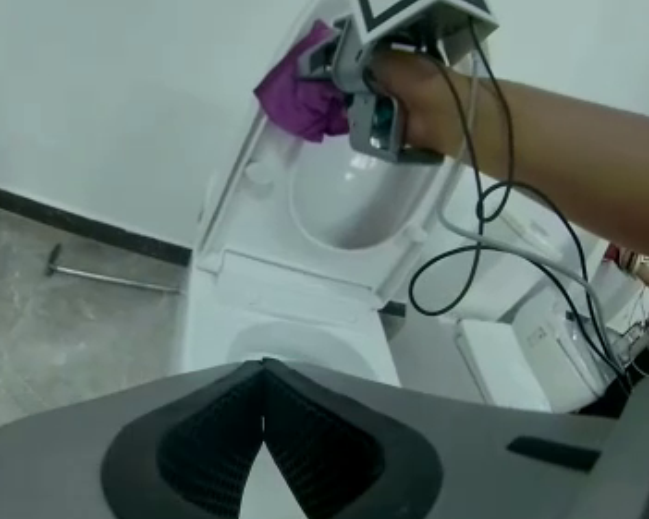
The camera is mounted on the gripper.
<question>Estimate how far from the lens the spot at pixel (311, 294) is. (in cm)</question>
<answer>50.0 centimetres</answer>
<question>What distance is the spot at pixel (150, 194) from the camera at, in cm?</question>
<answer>73.5 centimetres</answer>
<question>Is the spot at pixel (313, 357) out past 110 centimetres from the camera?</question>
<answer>No</answer>
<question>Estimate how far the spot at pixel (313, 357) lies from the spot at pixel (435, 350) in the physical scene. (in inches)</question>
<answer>17.9 inches</answer>
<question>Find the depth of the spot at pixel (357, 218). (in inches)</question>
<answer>20.9 inches</answer>
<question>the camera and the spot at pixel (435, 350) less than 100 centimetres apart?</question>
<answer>Yes</answer>
